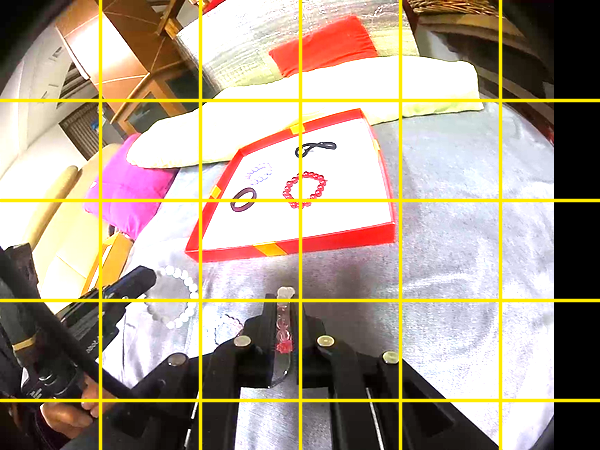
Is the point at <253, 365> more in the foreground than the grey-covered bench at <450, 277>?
yes
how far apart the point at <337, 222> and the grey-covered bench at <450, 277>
~5.1 inches
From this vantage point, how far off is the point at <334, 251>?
~8.1 inches
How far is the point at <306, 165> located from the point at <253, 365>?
~11.4 inches
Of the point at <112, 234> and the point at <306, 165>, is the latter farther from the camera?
no
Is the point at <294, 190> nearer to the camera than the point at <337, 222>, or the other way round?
the point at <337, 222>
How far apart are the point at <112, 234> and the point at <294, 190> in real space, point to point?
~28.2 inches
